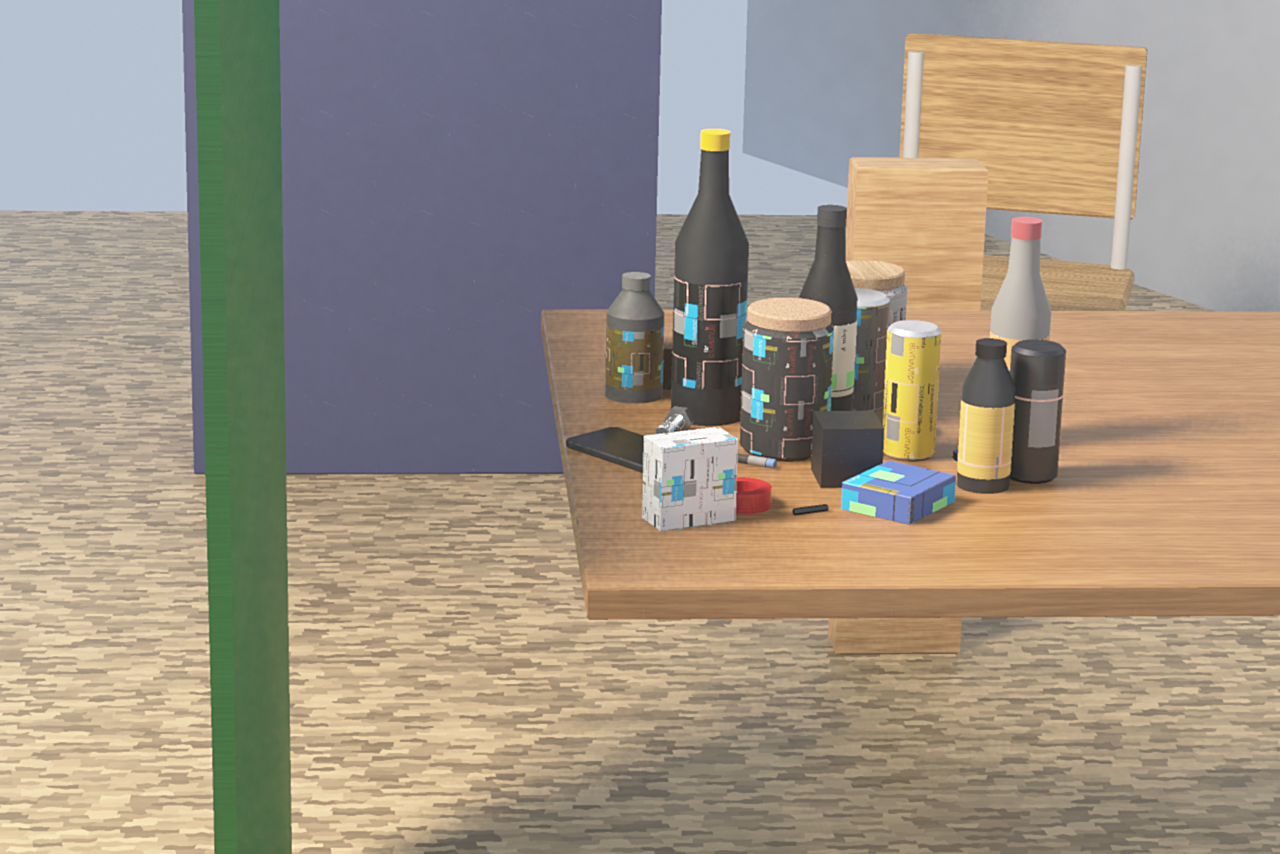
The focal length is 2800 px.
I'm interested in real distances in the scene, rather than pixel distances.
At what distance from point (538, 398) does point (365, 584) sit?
682 millimetres

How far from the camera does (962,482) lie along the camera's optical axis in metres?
2.71

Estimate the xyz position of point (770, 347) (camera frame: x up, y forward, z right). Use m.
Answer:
(0.078, 2.748, 0.128)

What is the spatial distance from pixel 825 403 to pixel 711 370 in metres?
0.15

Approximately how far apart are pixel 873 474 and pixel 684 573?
11.04 inches

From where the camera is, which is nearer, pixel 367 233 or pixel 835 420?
pixel 835 420

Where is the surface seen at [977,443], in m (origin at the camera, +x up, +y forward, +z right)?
(-0.016, 2.687, 0.324)

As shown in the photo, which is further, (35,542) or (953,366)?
(35,542)

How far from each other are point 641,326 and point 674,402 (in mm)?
93

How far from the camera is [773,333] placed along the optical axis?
2.75 metres

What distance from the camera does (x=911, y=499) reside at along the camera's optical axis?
2599mm

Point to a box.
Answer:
(898,492)

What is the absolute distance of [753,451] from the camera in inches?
109.78

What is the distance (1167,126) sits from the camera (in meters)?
6.59

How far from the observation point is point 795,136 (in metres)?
7.95

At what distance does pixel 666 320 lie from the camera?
129.90 inches

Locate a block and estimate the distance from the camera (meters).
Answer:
(845, 445), 2.694 meters

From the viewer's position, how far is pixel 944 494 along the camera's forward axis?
265.3 centimetres

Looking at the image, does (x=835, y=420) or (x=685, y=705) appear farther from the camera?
(x=685, y=705)
